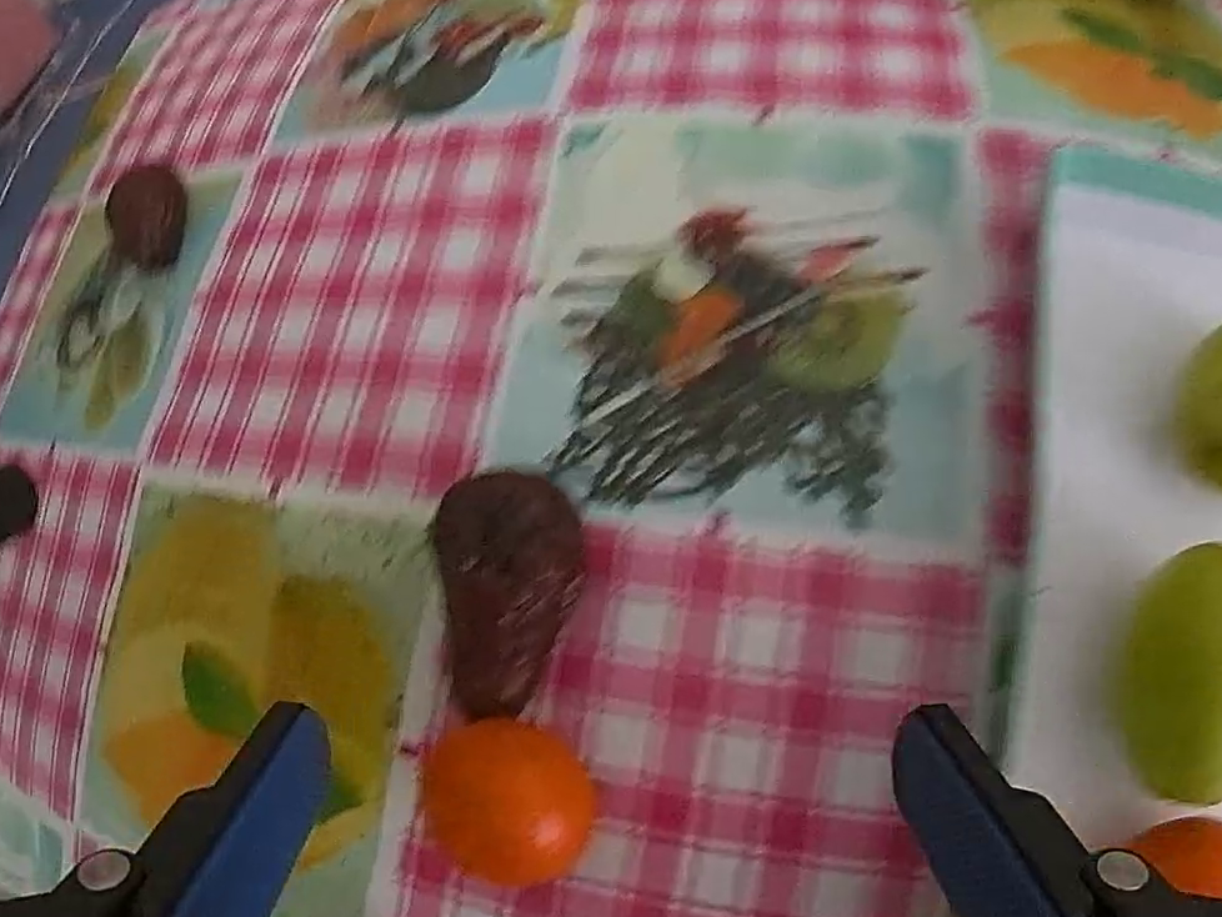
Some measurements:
How far is the dark wrinkled fruit seen at (507, 531) located from the orange seen at (507, 797)? 5.1 centimetres
Not the length, the width: how wide is the dark wrinkled fruit seen at (507, 531)? 2.8 centimetres
Longest side of the dark wrinkled fruit seen at (507, 531) — how long? 4.8 centimetres
